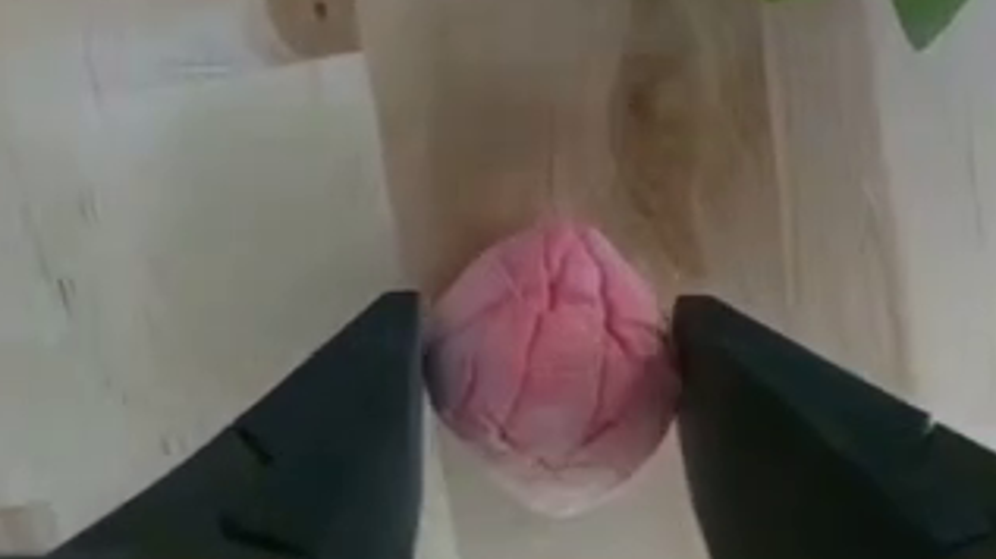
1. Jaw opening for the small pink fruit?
2.7 cm
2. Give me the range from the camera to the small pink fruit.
10.0 cm
